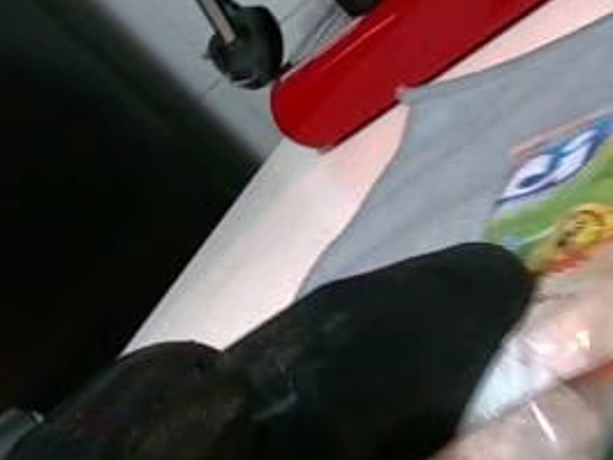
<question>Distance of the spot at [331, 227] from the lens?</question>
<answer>About 37.2 centimetres.</answer>
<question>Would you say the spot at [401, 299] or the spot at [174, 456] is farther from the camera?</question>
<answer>The spot at [401, 299].</answer>
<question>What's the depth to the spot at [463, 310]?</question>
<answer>About 13.4 centimetres.</answer>
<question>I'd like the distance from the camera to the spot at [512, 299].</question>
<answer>About 13.6 centimetres.</answer>
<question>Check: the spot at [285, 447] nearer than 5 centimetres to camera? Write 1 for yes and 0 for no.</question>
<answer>0</answer>
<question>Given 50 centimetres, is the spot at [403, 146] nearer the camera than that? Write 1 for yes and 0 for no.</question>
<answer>1</answer>
